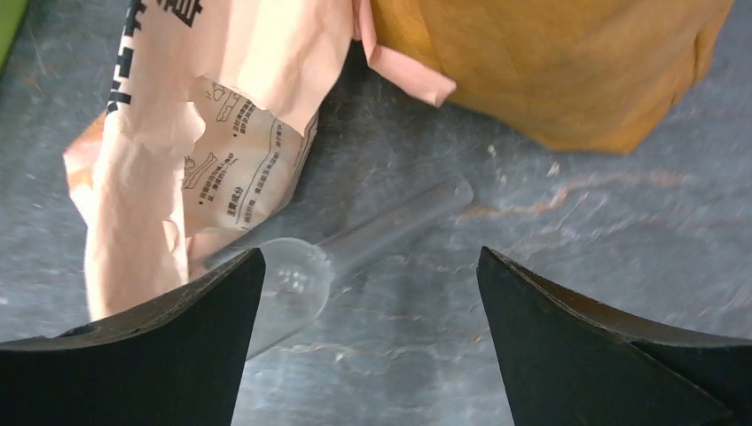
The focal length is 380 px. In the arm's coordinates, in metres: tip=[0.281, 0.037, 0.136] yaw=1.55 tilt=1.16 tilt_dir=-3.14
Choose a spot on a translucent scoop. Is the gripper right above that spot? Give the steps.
Translucent scoop: pixel (306, 265)
Where the gripper would land: (379, 286)
Error right in the image ≈ -0.052 m
Error up in the image ≈ 0.015 m
Image right, in the arm's axes = (cos(yaw), sin(yaw)) = (cos(1.55), sin(1.55)) = (0.021, 1.000)
Image up, in the arm's axes = (-sin(yaw), cos(yaw)) = (-1.000, 0.021)
Move = error right × image right + error up × image up = -0.052 × (0.021, 1.000) + 0.015 × (-1.000, 0.021) = (-0.016, -0.052) m
Goal = tip + move = (0.281, 0.037) + (-0.016, -0.052) = (0.265, -0.015) m
Distance to move = √((-0.016)² + (-0.052)²) = 0.054 m
Lined up (within 0.02 m)? 0.054 ≥ 0.02, so no
